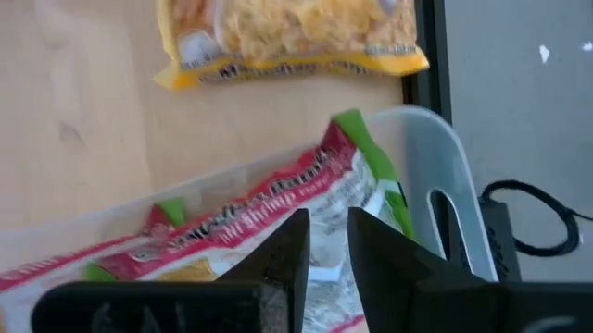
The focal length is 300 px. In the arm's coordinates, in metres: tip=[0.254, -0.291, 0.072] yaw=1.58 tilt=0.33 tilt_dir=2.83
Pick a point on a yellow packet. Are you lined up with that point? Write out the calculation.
Yellow packet: at (235, 40)
Spot straight below the gripper: (320, 213)
Offset right in the picture ~ -0.035 m
Offset up in the picture ~ 0.079 m
Picture right, in the arm's axes = (cos(yaw), sin(yaw)) = (cos(1.58), sin(1.58)) = (-0.009, 1.000)
Picture up, in the arm's axes = (-sin(yaw), cos(yaw)) = (-1.000, -0.009)
Move = offset right * picture right + offset up * picture up = -0.035 * (-0.009, 1.000) + 0.079 * (-1.000, -0.009) = (-0.079, -0.036) m
Target = tip + move = (0.254, -0.291) + (-0.079, -0.036) = (0.175, -0.327) m
Length of the move = sqrt((-0.079)**2 + (-0.036)**2) = 0.087 m
Lined up (within 0.02 m)? 0.087 >= 0.02, so no
